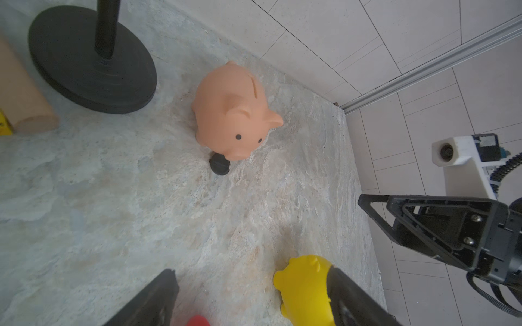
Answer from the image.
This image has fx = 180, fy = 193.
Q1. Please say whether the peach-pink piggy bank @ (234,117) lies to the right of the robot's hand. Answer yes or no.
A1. No

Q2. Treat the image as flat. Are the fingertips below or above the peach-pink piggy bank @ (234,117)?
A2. Below

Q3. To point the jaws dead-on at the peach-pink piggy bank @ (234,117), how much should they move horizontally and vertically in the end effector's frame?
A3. Left 21 millimeters and up 46 millimeters

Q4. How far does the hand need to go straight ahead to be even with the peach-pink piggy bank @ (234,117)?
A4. Around 150 millimeters

